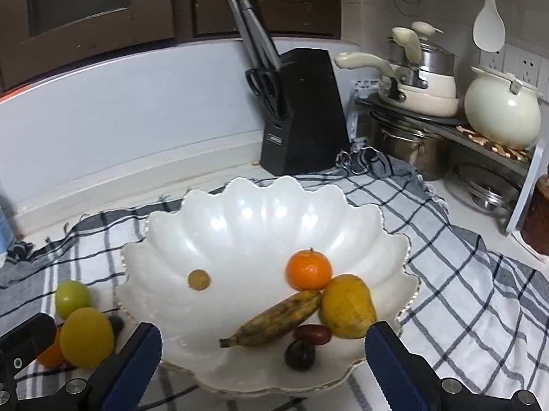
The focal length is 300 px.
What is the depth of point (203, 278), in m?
0.31
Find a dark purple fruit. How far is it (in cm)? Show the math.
Pixel: (299, 353)
Endpoints: (284, 355), (315, 355)
Apparent size = 315 - 284 = 31 px
True size ~ 2.5 cm
Depth = focal length * true size / apparent size = 300 * 2.5 / 31 = 24.2 cm
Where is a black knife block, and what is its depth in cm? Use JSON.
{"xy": [302, 142], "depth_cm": 48.7}
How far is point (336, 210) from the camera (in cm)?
35.3
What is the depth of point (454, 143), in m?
0.49
